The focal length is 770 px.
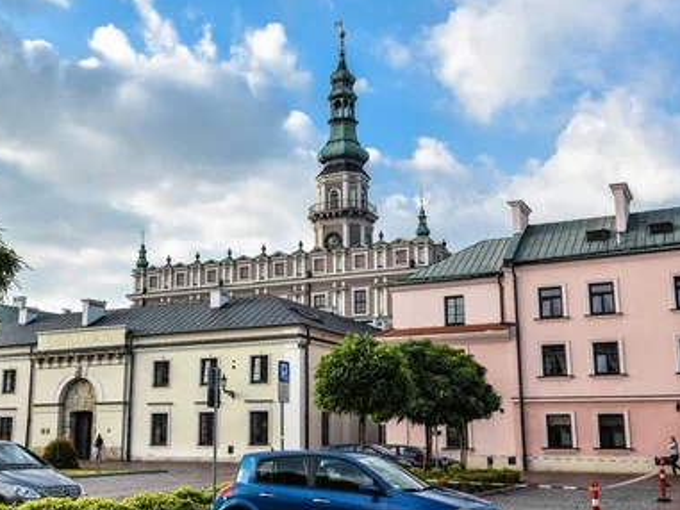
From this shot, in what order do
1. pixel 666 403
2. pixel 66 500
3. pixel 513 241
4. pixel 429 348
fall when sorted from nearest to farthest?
pixel 66 500 → pixel 429 348 → pixel 666 403 → pixel 513 241

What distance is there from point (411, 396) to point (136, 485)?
9107 mm

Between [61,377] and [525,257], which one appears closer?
[525,257]

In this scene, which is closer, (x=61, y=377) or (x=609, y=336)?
(x=609, y=336)

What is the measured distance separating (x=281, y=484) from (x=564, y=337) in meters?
26.3

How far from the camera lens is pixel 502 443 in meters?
34.9

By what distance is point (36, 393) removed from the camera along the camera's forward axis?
44.7 metres

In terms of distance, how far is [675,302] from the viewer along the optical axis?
33.4 m

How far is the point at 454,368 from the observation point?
88.6 ft

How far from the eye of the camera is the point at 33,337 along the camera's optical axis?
46.7 m

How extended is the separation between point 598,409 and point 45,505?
89.4 ft

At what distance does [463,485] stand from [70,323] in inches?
1275

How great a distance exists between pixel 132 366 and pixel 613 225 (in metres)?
26.2

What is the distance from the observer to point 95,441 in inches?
1645

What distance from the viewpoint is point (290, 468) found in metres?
11.1

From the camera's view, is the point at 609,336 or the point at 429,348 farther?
the point at 609,336

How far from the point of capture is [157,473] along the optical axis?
100 feet

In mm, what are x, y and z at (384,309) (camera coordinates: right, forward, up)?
(4227, 73965, -5227)

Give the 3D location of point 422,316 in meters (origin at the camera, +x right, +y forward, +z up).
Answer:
(4.06, 38.52, -3.07)

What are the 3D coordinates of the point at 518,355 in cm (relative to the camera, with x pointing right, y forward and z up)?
(812, 3553, -462)

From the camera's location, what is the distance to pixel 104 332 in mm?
43572

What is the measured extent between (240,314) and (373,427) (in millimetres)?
10142

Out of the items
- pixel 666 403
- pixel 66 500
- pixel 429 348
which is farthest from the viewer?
pixel 666 403
